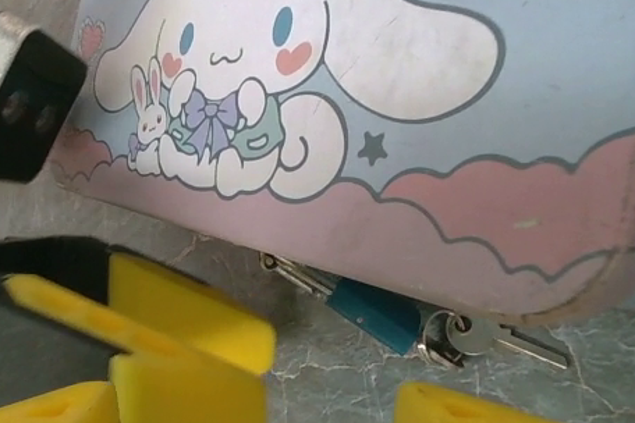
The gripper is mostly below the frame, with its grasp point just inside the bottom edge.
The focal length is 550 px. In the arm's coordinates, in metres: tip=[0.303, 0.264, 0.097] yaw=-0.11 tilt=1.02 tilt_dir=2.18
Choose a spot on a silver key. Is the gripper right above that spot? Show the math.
Silver key: at (489, 334)
Going straight down, the gripper lands at: (476, 381)
Error right in the image ≈ 0.006 m
Error up in the image ≈ 0.012 m
Image right, in the arm's axes = (cos(yaw), sin(yaw)) = (cos(-0.11), sin(-0.11)) = (0.994, -0.110)
Image up, in the arm's axes = (-sin(yaw), cos(yaw)) = (0.110, 0.994)
Move = error right × image right + error up × image up = 0.006 × (0.994, -0.110) + 0.012 × (0.110, 0.994) = (0.007, 0.011) m
Goal = tip + move = (0.303, 0.264) + (0.007, 0.011) = (0.310, 0.275) m
Distance to move = √(0.007² + 0.011²) = 0.013 m
Lined up (within 0.02 m)? 0.013 < 0.02, so yes
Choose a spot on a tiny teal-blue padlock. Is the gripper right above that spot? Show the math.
Tiny teal-blue padlock: at (372, 310)
Going straight down, the gripper lands at: (476, 381)
Error right in the image ≈ -0.017 m
Error up in the image ≈ 0.018 m
Image right, in the arm's axes = (cos(yaw), sin(yaw)) = (cos(-0.11), sin(-0.11)) = (0.994, -0.110)
Image up, in the arm's axes = (-sin(yaw), cos(yaw)) = (0.110, 0.994)
Move = error right × image right + error up × image up = -0.017 × (0.994, -0.110) + 0.018 × (0.110, 0.994) = (-0.015, 0.020) m
Goal = tip + move = (0.303, 0.264) + (-0.015, 0.020) = (0.288, 0.284) m
Distance to move = √((-0.015)² + 0.020²) = 0.025 m
Lined up (within 0.02 m)? 0.025 ≥ 0.02, so no
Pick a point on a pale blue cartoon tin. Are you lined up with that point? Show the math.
Pale blue cartoon tin: at (403, 68)
Going straight down, the gripper lands at: (476, 381)
Error right in the image ≈ 0.028 m, ignoring height (the point only appears left of the landing spot because of the viewpoint)
Error up in the image ≈ 0.055 m
Image right, in the arm's axes = (cos(yaw), sin(yaw)) = (cos(-0.11), sin(-0.11)) = (0.994, -0.110)
Image up, in the arm's axes = (-sin(yaw), cos(yaw)) = (0.110, 0.994)
Move = error right × image right + error up × image up = 0.028 × (0.994, -0.110) + 0.055 × (0.110, 0.994) = (0.034, 0.052) m
Goal = tip + move = (0.303, 0.264) + (0.034, 0.052) = (0.337, 0.316) m
Distance to move = √(0.034² + 0.052²) = 0.062 m
Lined up (within 0.02 m)? 0.062 ≥ 0.02, so no
